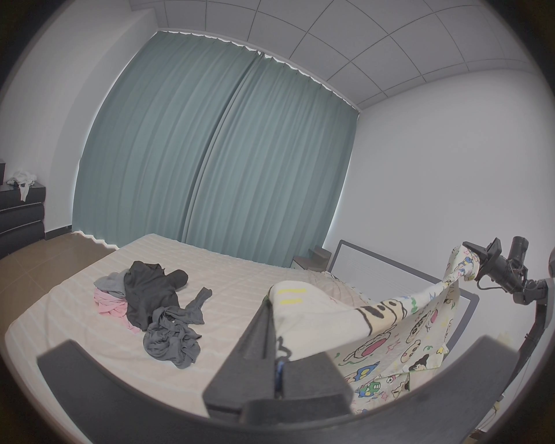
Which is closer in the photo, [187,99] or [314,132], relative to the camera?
[187,99]

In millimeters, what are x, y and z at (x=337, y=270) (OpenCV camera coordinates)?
(698, 553, 1607)

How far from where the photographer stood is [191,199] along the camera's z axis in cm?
137.1

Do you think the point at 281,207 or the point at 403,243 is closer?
the point at 403,243

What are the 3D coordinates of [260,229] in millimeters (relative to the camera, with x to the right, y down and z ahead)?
(-195, 87, 1696)

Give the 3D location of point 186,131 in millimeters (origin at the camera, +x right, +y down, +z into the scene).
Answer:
(-931, -942, 1247)

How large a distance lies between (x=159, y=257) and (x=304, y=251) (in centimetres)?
162.7

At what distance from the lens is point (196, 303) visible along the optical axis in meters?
0.592

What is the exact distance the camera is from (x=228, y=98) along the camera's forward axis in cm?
130.1

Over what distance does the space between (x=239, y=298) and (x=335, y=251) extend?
133.8 cm

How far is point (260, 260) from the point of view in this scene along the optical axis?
5.770 feet

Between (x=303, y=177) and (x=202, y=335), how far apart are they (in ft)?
5.728

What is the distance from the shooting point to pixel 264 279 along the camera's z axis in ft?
3.636

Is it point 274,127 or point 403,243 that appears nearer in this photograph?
point 403,243

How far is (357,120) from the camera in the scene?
1.902 meters

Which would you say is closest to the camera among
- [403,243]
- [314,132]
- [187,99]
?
[403,243]

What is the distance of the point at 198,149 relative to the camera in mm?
1324

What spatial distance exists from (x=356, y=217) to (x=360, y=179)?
506mm

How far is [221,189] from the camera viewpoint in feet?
4.860

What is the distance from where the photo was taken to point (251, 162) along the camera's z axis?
152.8 cm

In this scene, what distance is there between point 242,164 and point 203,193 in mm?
506

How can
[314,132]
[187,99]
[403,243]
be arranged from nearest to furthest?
1. [403,243]
2. [187,99]
3. [314,132]

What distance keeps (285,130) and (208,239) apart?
1.516m
